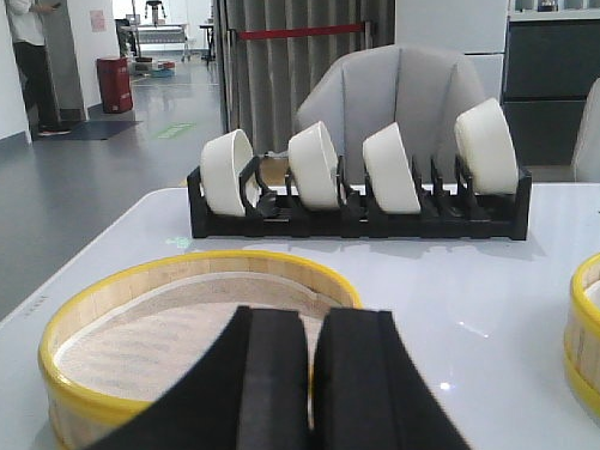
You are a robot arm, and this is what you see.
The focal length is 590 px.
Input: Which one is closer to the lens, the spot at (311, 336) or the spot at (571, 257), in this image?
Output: Comparing the spot at (311, 336) and the spot at (571, 257), the smaller distance from the camera belongs to the spot at (311, 336).
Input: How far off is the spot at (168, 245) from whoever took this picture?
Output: The z-distance from the camera to the spot at (168, 245) is 0.721 m.
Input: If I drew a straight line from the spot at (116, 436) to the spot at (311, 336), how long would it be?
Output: The actual distance between the spot at (116, 436) and the spot at (311, 336) is close to 0.391 m.
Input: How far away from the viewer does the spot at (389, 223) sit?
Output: From the lens, the spot at (389, 223) is about 0.704 m away.
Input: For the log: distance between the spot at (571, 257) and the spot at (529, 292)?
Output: The 3D distance between the spot at (571, 257) and the spot at (529, 292) comes to 0.107 m.
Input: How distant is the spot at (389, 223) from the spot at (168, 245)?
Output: The estimated distance from the spot at (389, 223) to the spot at (168, 245) is 0.271 m.
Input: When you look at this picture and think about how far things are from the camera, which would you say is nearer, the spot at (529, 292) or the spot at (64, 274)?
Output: Comparing the spot at (529, 292) with the spot at (64, 274), the nearer to the camera is the spot at (529, 292).
